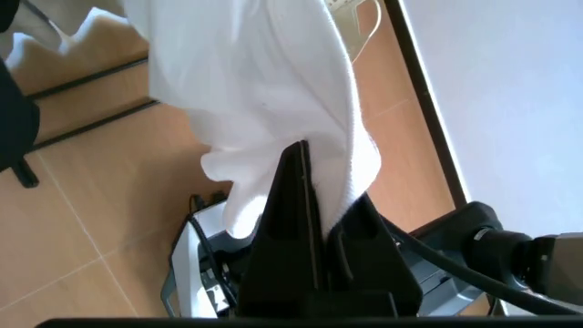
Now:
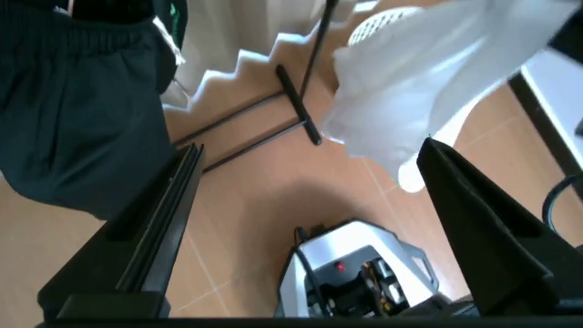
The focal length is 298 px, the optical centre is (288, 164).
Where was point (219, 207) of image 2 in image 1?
[106, 169]
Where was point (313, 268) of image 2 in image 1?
[208, 236]
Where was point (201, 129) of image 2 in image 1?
[83, 78]
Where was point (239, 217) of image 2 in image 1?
[131, 181]
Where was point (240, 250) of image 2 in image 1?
[132, 216]
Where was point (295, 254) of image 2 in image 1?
[189, 222]
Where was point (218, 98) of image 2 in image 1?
[109, 42]
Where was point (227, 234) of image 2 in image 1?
[116, 199]
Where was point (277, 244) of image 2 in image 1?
[174, 210]
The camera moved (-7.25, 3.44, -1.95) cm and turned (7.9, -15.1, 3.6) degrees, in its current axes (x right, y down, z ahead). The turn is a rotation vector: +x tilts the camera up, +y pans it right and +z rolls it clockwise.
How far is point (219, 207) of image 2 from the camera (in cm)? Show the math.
Match in image 1: (106, 169)
Lens distortion: small
With the camera's turn undone = (106, 169) rotated by (-7.9, 15.1, -3.6) degrees = (201, 216)
Shift in x = 201 - 219 = -18 px
Pixels from centre = 201 - 288 = -87 px
Depth = (focal length * move right - pixels from centre * move ahead) / shift = (298 * (-7.25) - (-87) * (-1.95)) / (-18) = (-2160.5 - 169.65) / (-18) = -2330.15 / (-18) = 129.5 cm
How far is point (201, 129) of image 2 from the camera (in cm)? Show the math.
Match in image 1: (83, 78)
Lens distortion: small
With the camera's turn undone = (83, 78) rotated by (-7.9, 15.1, -3.6) degrees = (183, 138)
Shift in x = 183 - 201 = -18 px
Pixels from centre = 183 - 288 = -105 px
Depth = (focal length * move right - pixels from centre * move ahead) / shift = (298 * (-7.25) - (-105) * (-1.95)) / (-18) = (-2160.5 - 204.75) / (-18) = -2365.25 / (-18) = 131.4 cm
